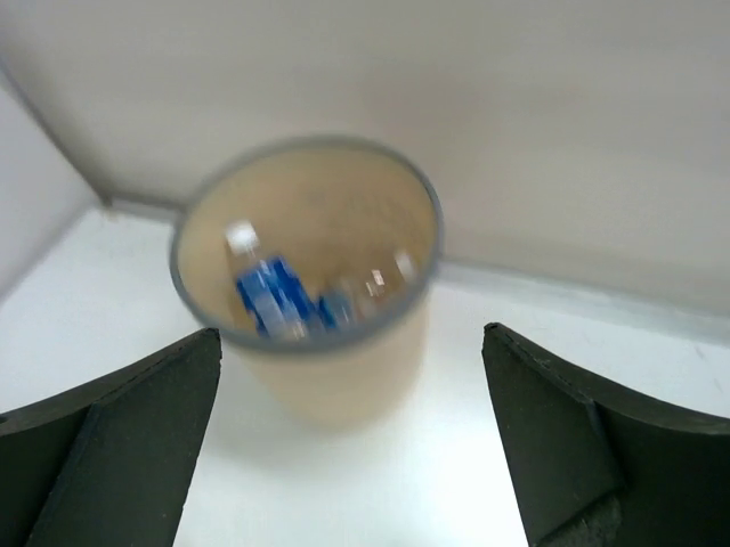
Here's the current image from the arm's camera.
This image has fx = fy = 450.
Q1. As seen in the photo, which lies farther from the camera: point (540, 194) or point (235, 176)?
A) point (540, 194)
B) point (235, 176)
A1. A

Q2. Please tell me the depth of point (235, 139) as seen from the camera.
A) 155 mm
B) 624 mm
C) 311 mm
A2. B

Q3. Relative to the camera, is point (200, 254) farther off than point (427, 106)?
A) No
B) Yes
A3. A

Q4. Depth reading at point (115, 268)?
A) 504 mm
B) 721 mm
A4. B

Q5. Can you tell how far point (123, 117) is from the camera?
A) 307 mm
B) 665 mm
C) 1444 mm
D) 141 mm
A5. B

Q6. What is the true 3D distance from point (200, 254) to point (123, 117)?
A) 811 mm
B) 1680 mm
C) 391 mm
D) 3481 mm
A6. C

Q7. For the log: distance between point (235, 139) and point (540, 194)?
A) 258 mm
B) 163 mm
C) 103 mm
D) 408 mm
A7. D

